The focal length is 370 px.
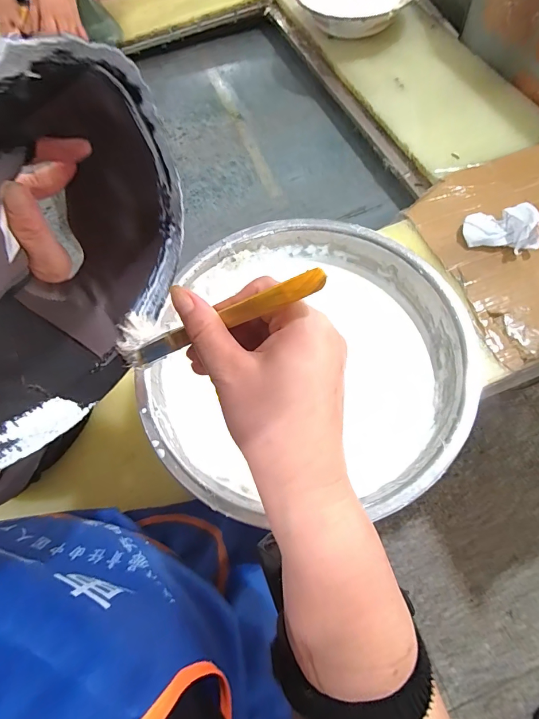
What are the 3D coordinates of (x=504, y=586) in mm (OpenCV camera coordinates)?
(645, 619, 1040)

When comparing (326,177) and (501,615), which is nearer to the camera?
(326,177)

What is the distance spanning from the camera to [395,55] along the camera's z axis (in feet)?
2.389

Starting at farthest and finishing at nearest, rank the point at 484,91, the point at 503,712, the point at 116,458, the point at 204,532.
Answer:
1. the point at 503,712
2. the point at 484,91
3. the point at 116,458
4. the point at 204,532

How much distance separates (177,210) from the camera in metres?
0.255

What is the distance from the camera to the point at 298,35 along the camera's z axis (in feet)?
2.722

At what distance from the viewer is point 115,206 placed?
26.7cm

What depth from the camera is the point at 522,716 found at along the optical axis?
0.955 m

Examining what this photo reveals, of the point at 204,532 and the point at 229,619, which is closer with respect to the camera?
the point at 229,619

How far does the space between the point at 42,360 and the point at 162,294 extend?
0.312 ft

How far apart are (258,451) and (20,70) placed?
0.170 meters

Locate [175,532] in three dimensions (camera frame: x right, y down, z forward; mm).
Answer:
(-95, 173, 382)

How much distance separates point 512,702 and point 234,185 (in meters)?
1.398

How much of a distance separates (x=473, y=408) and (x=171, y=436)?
288 millimetres

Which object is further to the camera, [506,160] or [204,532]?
[506,160]

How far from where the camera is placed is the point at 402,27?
2.466 ft

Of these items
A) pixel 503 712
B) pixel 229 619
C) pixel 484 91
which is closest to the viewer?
pixel 229 619

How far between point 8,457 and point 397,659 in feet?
0.637

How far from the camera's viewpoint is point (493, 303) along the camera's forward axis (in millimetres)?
491

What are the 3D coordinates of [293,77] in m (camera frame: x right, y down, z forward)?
(0.053, -0.633, 0.821)

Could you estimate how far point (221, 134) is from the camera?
30.63 inches

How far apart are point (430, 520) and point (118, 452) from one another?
98.1 centimetres

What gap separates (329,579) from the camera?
17.5 centimetres
